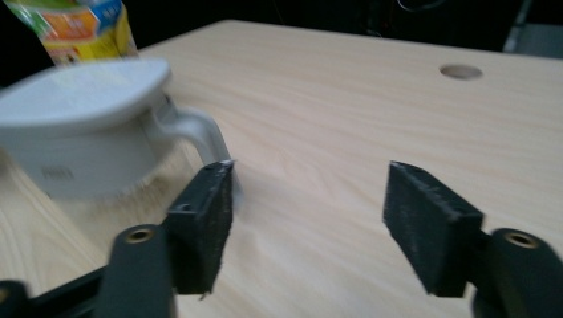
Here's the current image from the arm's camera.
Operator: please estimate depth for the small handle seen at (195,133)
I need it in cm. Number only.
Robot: 15.8
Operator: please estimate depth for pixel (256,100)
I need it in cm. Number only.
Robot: 36.8
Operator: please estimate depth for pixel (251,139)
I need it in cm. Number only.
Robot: 29.9
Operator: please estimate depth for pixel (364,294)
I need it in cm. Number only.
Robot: 16.6
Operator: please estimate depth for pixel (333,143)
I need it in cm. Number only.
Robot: 28.0
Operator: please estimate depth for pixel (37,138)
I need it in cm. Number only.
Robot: 13.0
